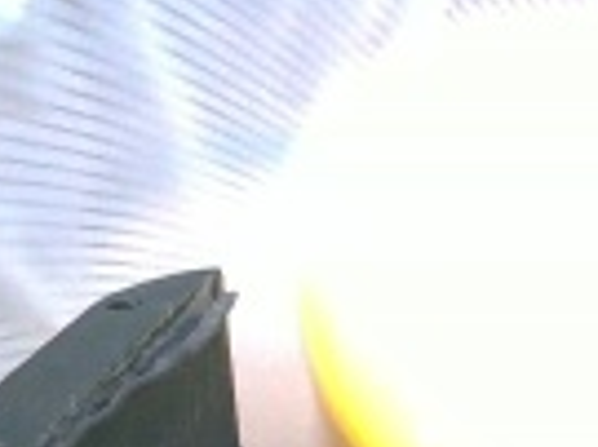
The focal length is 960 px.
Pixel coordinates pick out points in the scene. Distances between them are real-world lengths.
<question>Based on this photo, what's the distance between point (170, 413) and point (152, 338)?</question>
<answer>Estimated: 0.7 cm.</answer>
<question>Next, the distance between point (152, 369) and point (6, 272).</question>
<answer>Estimated: 8.1 cm.</answer>
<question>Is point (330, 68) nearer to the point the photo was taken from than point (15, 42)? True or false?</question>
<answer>False.</answer>
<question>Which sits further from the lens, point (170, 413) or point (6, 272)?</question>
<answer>That's point (6, 272).</answer>
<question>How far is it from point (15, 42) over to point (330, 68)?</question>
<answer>approx 6.8 cm</answer>
